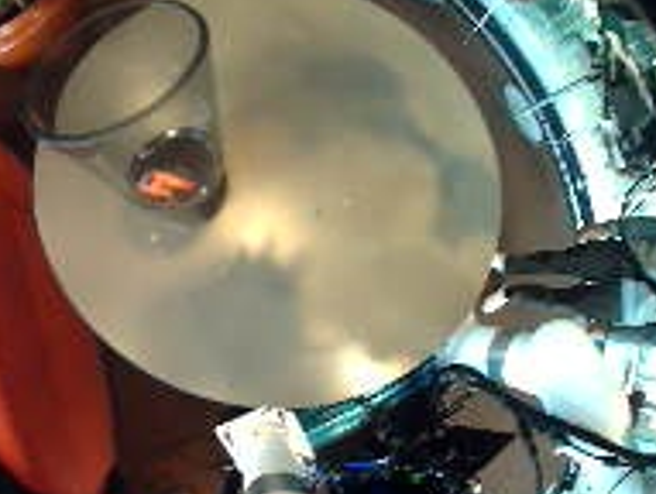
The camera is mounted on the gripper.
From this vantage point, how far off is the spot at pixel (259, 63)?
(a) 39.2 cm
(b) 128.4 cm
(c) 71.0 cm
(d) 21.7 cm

(a) 39.2 cm

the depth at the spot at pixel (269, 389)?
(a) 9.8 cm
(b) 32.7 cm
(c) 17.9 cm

(b) 32.7 cm

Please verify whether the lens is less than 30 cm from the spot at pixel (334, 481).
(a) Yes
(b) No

(b) No

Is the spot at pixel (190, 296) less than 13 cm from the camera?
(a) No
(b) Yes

(a) No

